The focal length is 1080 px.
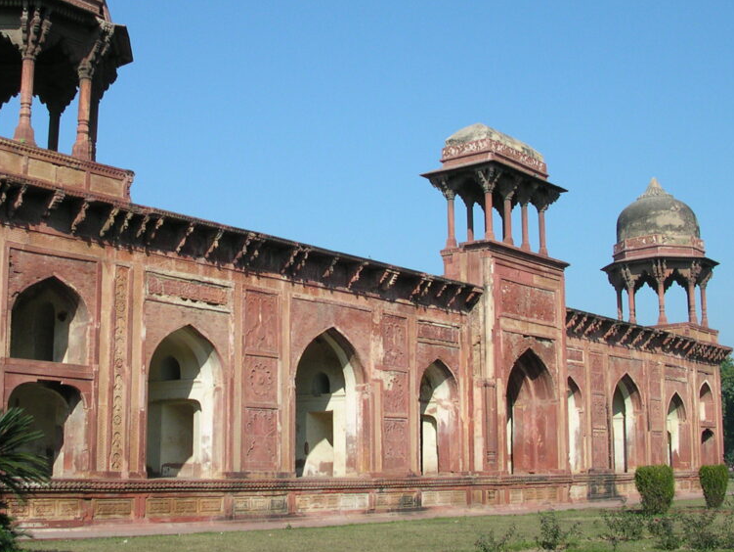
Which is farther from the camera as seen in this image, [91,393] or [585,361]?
[585,361]

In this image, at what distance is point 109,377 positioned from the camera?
60.2 feet

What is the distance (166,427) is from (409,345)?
648cm

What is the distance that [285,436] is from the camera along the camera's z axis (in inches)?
854

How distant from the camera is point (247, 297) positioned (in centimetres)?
2140

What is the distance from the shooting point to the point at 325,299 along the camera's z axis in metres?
23.4

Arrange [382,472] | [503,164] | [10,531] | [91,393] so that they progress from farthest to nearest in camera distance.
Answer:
1. [503,164]
2. [382,472]
3. [91,393]
4. [10,531]

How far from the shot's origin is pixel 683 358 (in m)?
41.0

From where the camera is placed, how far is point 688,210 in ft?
138

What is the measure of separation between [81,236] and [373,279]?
322 inches

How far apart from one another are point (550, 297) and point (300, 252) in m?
10.3

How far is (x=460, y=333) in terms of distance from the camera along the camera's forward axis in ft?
90.4

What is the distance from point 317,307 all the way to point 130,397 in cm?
555

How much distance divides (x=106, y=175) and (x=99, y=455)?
483 centimetres

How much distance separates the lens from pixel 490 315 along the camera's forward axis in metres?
27.7

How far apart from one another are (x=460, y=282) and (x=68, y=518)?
42.0 ft

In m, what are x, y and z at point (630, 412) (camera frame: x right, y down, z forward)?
(9.08, 4.69, 37.54)

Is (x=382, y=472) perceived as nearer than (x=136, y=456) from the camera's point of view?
No

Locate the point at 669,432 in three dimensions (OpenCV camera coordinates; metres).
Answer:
(11.35, 5.84, 40.92)

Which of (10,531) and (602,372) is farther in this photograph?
(602,372)

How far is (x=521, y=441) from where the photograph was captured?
30.2 meters

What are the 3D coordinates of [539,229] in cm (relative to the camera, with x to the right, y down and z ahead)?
(485, -130, 3043)

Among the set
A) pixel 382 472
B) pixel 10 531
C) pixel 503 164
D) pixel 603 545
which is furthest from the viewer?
pixel 503 164
